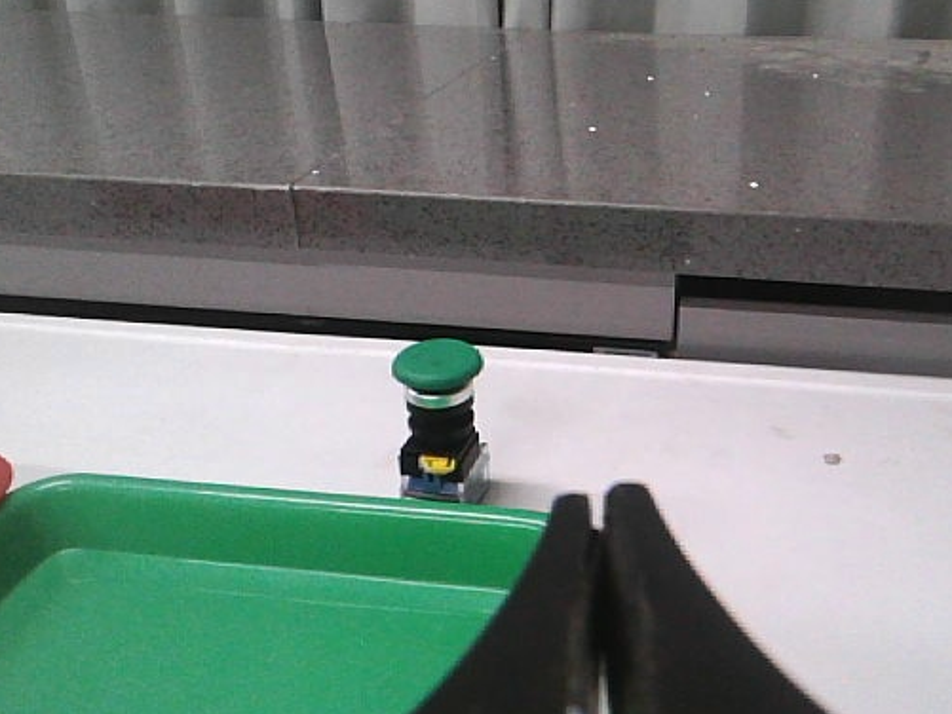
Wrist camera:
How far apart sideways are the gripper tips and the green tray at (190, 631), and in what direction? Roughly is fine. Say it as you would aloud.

One hundred fifty-six millimetres to the left.

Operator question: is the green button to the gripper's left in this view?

Yes.

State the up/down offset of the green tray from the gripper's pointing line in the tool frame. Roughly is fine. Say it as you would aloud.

One hundred sixty-nine millimetres down.

